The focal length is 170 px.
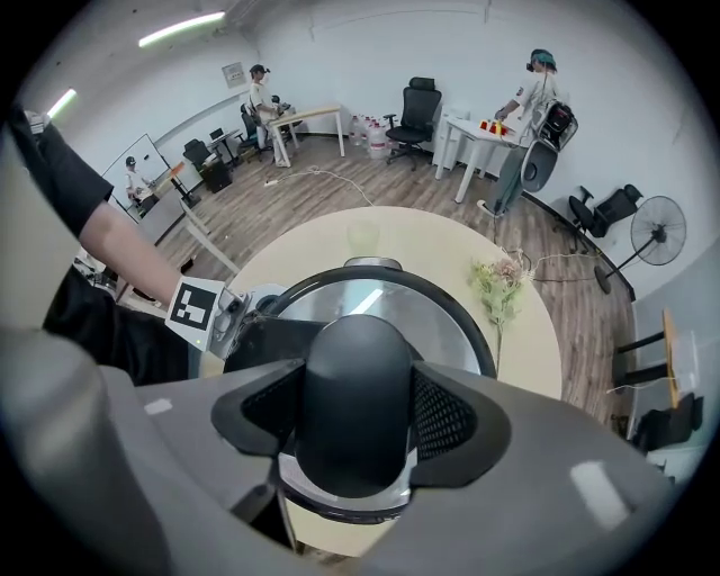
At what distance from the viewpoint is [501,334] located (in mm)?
320

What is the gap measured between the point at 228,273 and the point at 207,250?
2.223 ft

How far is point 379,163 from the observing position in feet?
7.350

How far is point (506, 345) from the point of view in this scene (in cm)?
31.6

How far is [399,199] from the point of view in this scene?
1.764 metres

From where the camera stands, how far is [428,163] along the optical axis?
2.206 m

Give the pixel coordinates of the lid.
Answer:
[378, 295]

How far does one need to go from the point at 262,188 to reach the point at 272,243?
241.5 centimetres

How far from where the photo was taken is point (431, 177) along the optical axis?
199.5cm

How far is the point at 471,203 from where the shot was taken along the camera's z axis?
1.688m

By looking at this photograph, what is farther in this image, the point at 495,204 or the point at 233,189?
the point at 233,189

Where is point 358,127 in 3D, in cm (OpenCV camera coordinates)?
(-0.5, -272.5, 238.3)

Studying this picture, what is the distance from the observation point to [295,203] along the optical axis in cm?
189.1

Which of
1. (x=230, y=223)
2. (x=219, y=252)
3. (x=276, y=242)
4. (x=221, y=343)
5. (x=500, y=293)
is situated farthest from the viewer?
(x=230, y=223)

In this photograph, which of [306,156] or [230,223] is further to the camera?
[306,156]

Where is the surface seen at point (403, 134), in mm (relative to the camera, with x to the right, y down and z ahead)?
(587, -1938, 1773)

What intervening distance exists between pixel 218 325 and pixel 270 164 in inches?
143.58

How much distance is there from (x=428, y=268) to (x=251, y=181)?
3.273m
